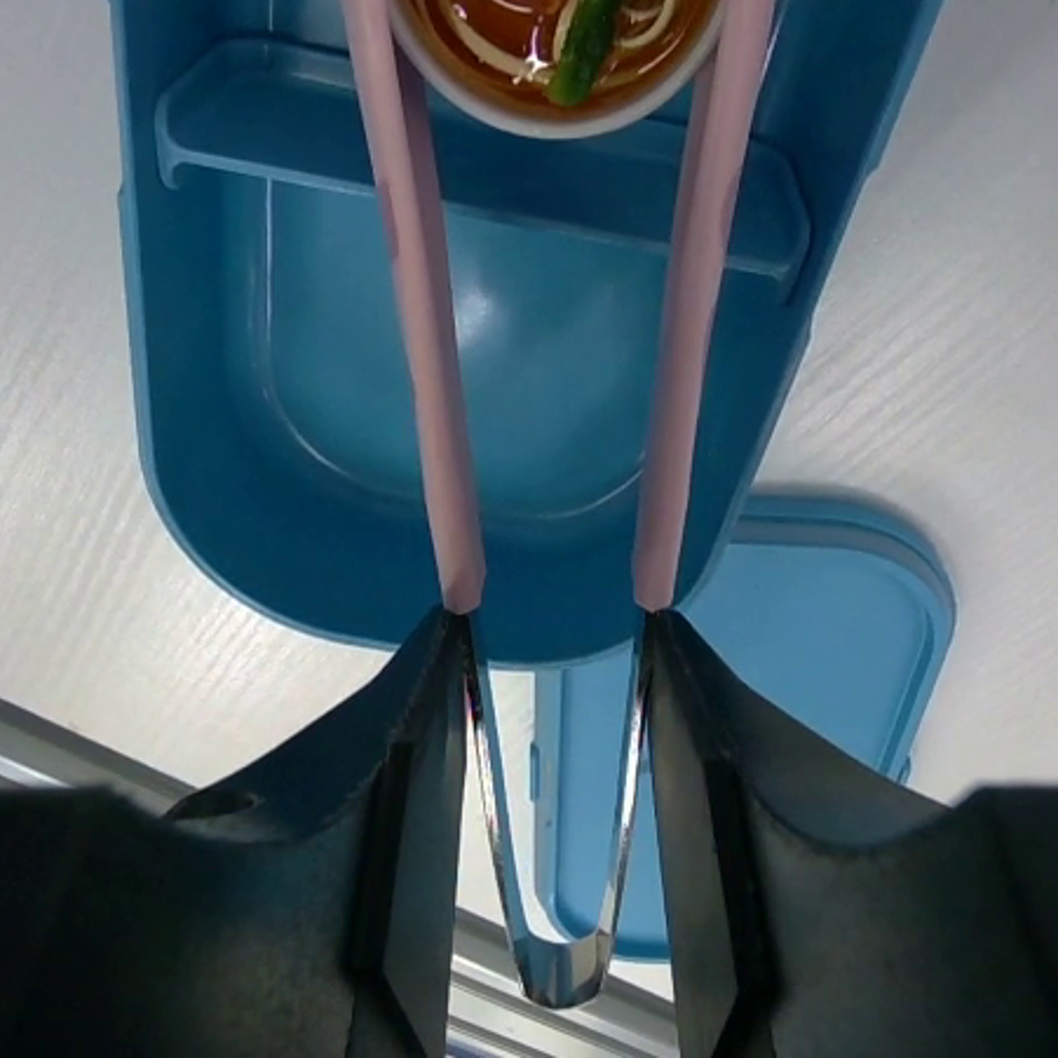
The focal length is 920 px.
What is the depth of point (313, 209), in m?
0.169
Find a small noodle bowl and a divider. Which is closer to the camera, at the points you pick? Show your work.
Small noodle bowl: pixel (550, 24), depth ~ 10.3 cm
Divider: pixel (493, 167), depth ~ 14.6 cm
Comparison: 10.3 < 14.6
Closer: small noodle bowl
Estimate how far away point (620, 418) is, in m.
0.194
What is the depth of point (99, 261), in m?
0.180
